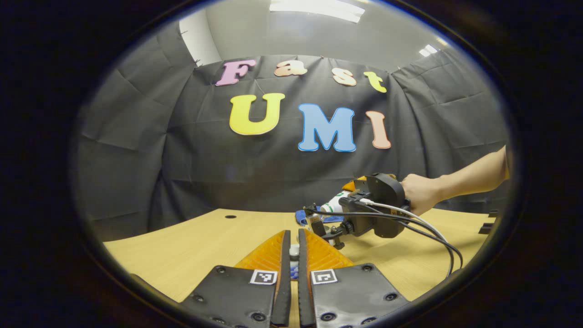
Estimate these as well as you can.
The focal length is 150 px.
<question>What is the depth value of the spot at (329, 65)? No need to be exact. Use a full sentence.</question>
<answer>Relative to the camera, the spot at (329, 65) sits at a depth of 910 mm.</answer>
<question>Estimate how far from the lens the spot at (326, 197) is. No need to be exact. Use a full sentence.</question>
<answer>From the viewpoint of this photo, the spot at (326, 197) is 805 mm away.</answer>
<question>Please compute the straight-line distance between the spot at (275, 204) and the spot at (354, 130). No need to be exact. Use a full sentence.</question>
<answer>In the real scene, the spot at (275, 204) and the spot at (354, 130) are separated by 690 mm, point to point.</answer>
<question>Estimate the distance that separates the spot at (209, 89) and the spot at (329, 65). No need to be exact. Use a full sentence.</question>
<answer>The spot at (209, 89) and the spot at (329, 65) sit about 961 mm from each other.</answer>
<question>Who is nearer to the camera, the spot at (297, 70) or the spot at (209, 89)? Use a full sentence.</question>
<answer>Checking the spot at (297, 70) against the spot at (209, 89), the one with less depth is the spot at (209, 89).</answer>
